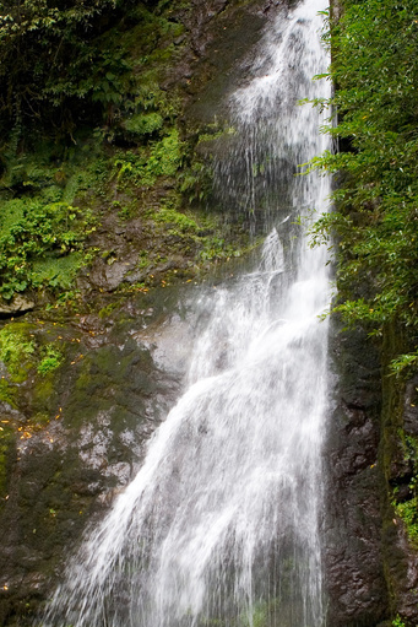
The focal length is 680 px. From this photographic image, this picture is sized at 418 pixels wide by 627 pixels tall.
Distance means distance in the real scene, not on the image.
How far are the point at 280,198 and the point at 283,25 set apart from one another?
3.38 m

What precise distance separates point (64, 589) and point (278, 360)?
336 centimetres

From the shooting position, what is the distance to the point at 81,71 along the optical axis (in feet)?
38.4

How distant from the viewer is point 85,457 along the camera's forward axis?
24.6ft

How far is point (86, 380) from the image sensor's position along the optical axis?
824cm

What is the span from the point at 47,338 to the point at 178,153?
12.2ft

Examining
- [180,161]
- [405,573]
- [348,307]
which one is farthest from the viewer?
[180,161]

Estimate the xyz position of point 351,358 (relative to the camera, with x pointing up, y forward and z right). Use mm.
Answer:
(-485, 7060, 1462)

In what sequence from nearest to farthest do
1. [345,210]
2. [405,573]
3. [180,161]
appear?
[405,573]
[345,210]
[180,161]

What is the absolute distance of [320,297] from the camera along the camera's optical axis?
8327 mm

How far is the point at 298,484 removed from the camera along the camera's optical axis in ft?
21.2

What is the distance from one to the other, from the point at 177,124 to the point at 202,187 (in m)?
1.51

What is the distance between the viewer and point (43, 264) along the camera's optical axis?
9913 millimetres

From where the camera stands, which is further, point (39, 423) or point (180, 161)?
point (180, 161)

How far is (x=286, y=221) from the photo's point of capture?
942 cm

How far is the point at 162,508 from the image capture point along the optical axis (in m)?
6.74

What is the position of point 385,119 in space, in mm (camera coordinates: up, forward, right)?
(1681, 6269, 1545)

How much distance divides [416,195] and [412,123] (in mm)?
928

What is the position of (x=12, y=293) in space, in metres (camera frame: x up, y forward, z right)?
(0.26, 9.55, -2.79)

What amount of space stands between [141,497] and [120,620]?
1259mm

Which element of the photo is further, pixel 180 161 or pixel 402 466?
pixel 180 161

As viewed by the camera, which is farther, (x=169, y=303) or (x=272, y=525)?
(x=169, y=303)

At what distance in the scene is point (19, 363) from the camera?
28.0 ft
